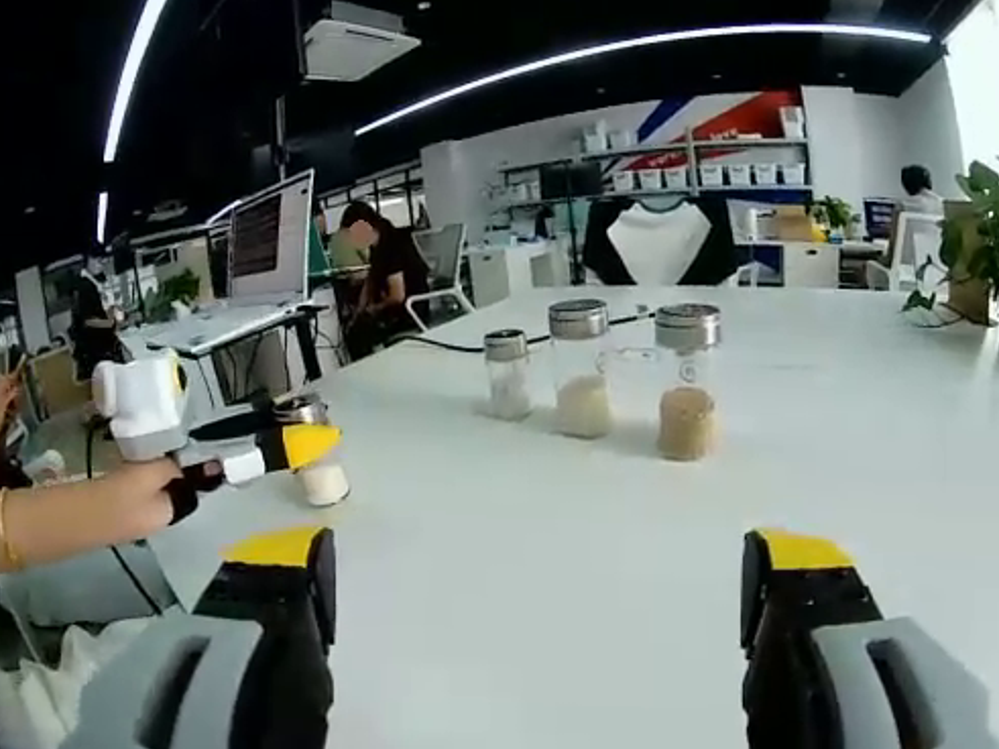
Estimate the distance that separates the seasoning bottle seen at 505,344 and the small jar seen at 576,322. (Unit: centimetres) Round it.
approximately 9 centimetres
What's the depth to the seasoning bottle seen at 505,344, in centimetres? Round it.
approximately 43 centimetres
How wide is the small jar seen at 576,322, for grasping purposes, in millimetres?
approximately 45 millimetres
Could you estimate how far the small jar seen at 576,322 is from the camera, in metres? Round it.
approximately 0.37 metres
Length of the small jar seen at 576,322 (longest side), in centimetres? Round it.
approximately 13 centimetres
